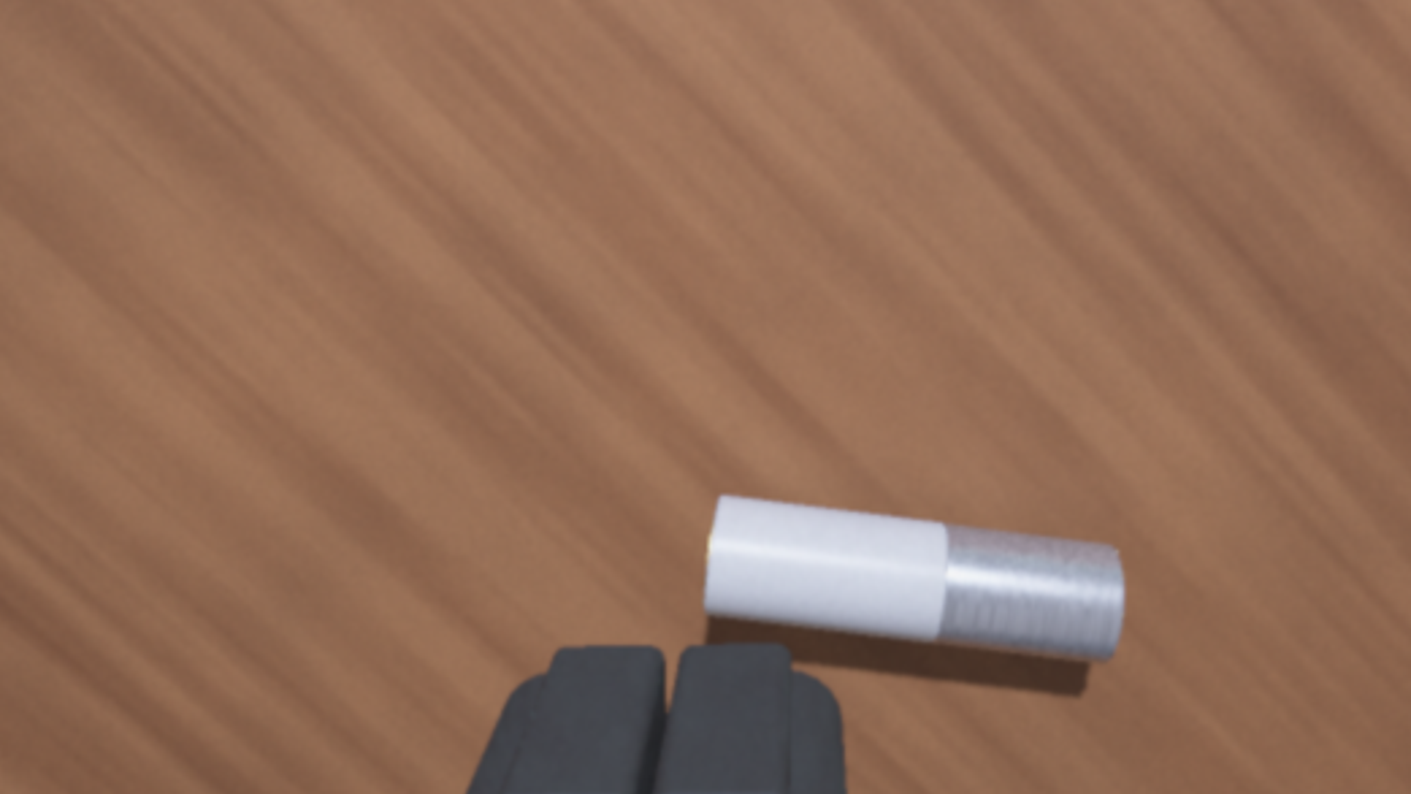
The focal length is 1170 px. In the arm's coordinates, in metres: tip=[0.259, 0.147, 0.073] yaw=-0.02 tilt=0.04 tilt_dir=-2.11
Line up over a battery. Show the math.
Battery: pixel (914, 581)
Where the gripper would land: (725, 467)
Error right in the picture: about 0.023 m
Error up in the picture: about -0.009 m
Picture right, in the arm's axes = (cos(yaw), sin(yaw)) = (cos(-0.02), sin(-0.02)) = (1.000, -0.020)
Picture up, in the arm's axes = (-sin(yaw), cos(yaw)) = (0.020, 1.000)
Move = error right * picture right + error up * picture up = 0.023 * (1.000, -0.020) + (-0.009) * (0.020, 1.000) = (0.023, -0.009) m
Goal = tip + move = (0.259, 0.147) + (0.023, -0.009) = (0.282, 0.138) m
Length of the move = sqrt(0.023^2 + (-0.009)^2) = 0.025 m
Lined up already (within 0.02 m)? 0.025 >= 0.02, so no
